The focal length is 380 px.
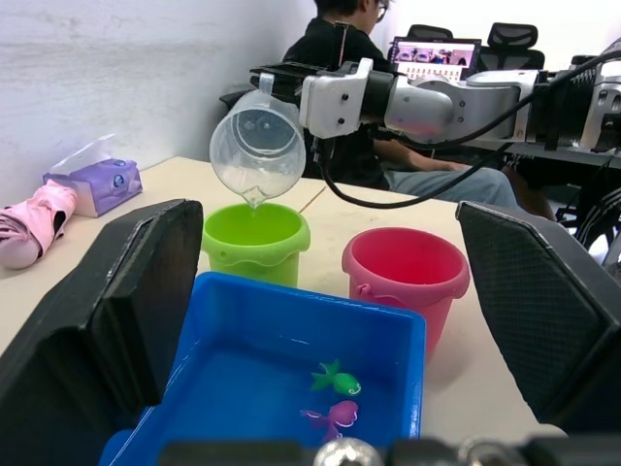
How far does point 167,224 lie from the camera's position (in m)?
0.073

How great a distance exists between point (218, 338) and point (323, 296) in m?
0.104

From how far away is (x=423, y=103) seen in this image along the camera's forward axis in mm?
294

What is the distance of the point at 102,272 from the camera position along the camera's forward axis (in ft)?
0.200

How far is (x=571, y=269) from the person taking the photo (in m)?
0.062

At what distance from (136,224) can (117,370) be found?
2.6 cm

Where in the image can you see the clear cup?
(259, 145)

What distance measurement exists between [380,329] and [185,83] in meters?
0.796

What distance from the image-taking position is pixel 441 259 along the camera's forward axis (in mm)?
325

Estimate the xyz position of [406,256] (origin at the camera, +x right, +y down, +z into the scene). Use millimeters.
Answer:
(87, 21, 344)

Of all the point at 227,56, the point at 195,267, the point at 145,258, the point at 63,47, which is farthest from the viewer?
the point at 227,56

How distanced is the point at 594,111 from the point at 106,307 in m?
0.320

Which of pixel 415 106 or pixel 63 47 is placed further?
pixel 63 47

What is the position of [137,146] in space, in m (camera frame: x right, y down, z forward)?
(-0.359, -0.182, 0.782)

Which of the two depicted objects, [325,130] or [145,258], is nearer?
[145,258]

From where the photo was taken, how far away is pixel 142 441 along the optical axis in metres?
0.241

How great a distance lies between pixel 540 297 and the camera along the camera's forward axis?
0.066m

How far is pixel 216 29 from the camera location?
3.034 ft
